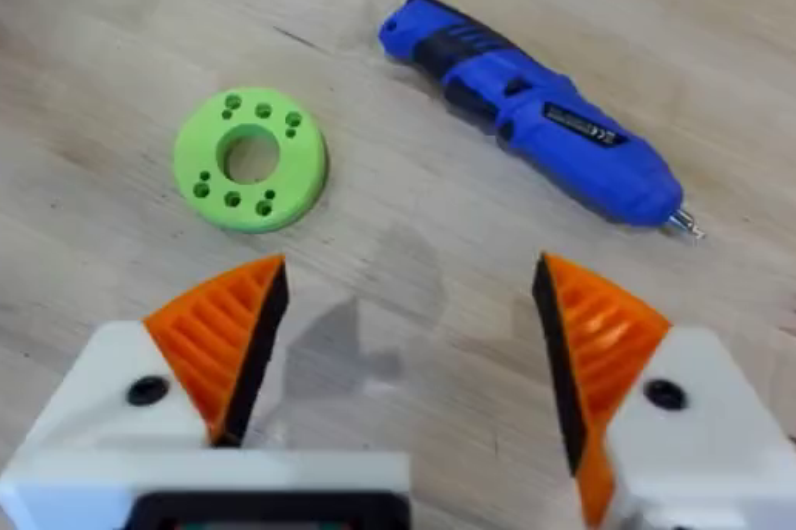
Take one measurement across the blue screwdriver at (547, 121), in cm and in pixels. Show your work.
Actual size ≈ 23.2 cm
Endpoints: (397, 9), (698, 234)
Apparent size = √((698 − 397)² + (234 − 9)²) = 376 px
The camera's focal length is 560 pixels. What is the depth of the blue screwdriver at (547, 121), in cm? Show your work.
Distance = focal length × actual size / apparent size = 560 × 23.2 / 376 = 34.6 cm
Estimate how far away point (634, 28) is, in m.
0.379
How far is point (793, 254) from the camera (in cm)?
35.3
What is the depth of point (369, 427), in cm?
32.9
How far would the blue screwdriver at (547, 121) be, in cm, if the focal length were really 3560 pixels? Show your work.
Distance = focal length × actual size / apparent size = 3560 × 23.2 / 376 = 219.7 cm
